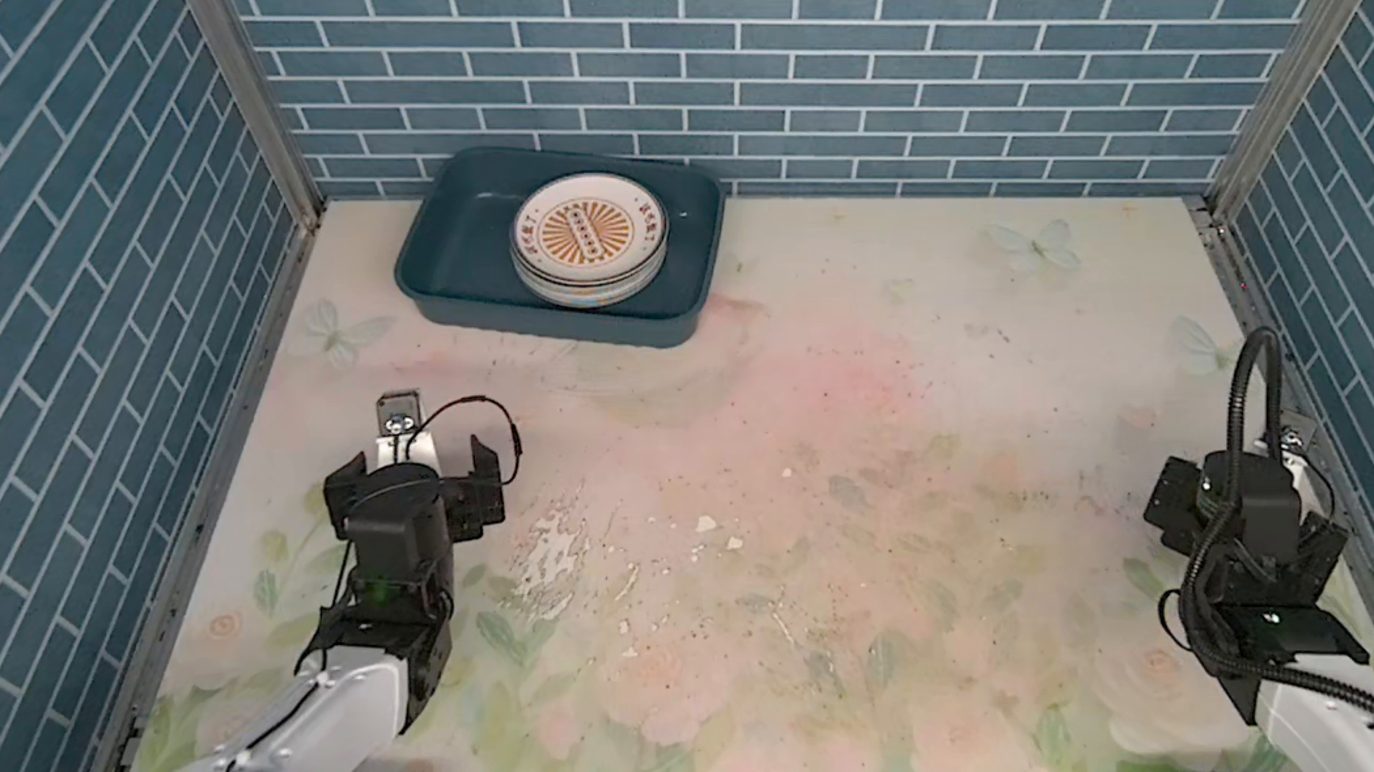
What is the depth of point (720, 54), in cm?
111.4
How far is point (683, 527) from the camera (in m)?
0.96
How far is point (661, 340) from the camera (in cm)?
109.4
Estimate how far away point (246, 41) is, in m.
1.10
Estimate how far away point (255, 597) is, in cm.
91.1
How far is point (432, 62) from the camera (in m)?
1.13
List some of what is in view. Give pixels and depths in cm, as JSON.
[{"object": "teal plastic bin", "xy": [459, 278], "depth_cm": 116.3}, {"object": "orange sunburst plate", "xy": [584, 238], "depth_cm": 113.0}]
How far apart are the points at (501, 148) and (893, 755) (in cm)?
82.8
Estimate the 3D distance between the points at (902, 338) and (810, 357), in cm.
11.1
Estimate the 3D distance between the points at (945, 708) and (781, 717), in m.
0.14
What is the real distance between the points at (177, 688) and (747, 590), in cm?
51.5
